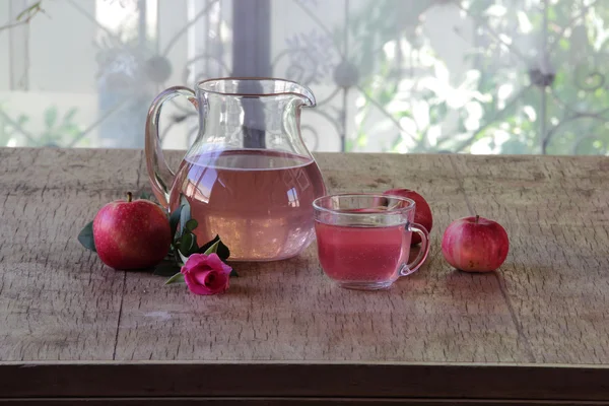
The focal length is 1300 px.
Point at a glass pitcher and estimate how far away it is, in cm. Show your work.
Location: (243, 165)
Edges: (208, 80), (279, 259)
Apparent size = sqrt((279 - 208)^2 + (259 - 80)^2) = 193 px
Real size: about 19.7 cm
Distance from the camera = focal length * real size / apparent size = 1300 * 19.7 / 193 = 132.7 cm
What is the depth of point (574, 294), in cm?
126.3
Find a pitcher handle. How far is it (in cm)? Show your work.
Location: (155, 147)
Edges: (160, 203), (170, 87)
Apparent size = sqrt((170 - 160)^2 + (203 - 87)^2) = 116 px
Real size: about 12.5 cm
Distance from the camera = focal length * real size / apparent size = 1300 * 12.5 / 116 = 140.1 cm
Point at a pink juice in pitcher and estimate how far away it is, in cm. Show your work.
Location: (251, 200)
Edges: (174, 184), (312, 214)
Apparent size = sqrt((312 - 174)^2 + (214 - 184)^2) = 141 px
Real size: about 14.4 cm
Distance from the camera = focal length * real size / apparent size = 1300 * 14.4 / 141 = 132.8 cm
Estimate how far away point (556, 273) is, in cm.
132.5
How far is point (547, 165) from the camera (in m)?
1.763
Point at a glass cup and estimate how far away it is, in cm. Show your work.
Location: (366, 239)
Edges: (315, 226), (427, 253)
Apparent size = sqrt((427 - 315)^2 + (253 - 226)^2) = 115 px
Real size: about 11.3 cm
Distance from the camera = focal length * real size / apparent size = 1300 * 11.3 / 115 = 127.7 cm
